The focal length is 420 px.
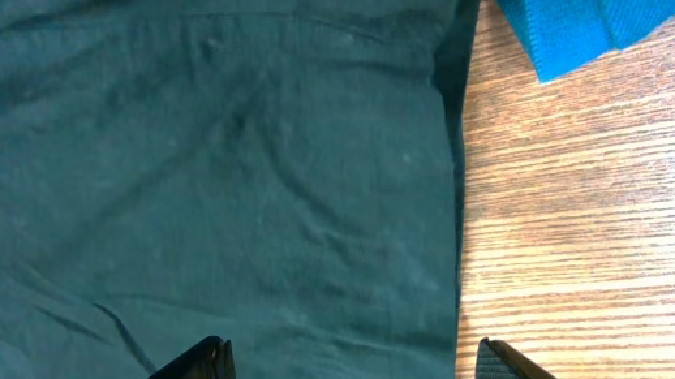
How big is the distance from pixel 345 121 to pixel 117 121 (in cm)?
10.0

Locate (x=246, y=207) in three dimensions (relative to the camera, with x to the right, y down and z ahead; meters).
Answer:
(-0.038, 0.008, 0.180)

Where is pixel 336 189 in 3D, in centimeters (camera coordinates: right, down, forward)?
(0.0, 0.0, 16.3)

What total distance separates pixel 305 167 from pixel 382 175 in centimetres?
3.0

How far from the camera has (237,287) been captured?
7.81 inches

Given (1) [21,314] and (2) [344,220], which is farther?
(1) [21,314]

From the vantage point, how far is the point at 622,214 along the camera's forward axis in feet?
0.44

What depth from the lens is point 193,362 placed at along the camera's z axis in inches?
3.07

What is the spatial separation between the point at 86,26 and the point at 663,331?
0.24m

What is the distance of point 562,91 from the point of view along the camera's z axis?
0.417 ft

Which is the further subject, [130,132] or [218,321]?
[218,321]

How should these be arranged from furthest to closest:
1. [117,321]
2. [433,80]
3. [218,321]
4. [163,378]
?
[117,321], [218,321], [433,80], [163,378]

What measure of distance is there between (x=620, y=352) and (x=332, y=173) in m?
0.13

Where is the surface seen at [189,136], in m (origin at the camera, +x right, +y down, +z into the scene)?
(-0.060, -0.022, 0.174)

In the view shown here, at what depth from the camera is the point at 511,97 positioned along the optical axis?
13.2 centimetres

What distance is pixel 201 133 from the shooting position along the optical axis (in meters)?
0.17

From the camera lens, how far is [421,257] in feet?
0.54

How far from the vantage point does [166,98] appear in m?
0.17

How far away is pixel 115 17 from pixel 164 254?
0.342 feet

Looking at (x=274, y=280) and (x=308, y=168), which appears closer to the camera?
(x=308, y=168)

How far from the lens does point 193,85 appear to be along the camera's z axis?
165 millimetres

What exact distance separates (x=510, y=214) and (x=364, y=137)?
0.191ft

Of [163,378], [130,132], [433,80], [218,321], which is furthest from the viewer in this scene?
[218,321]
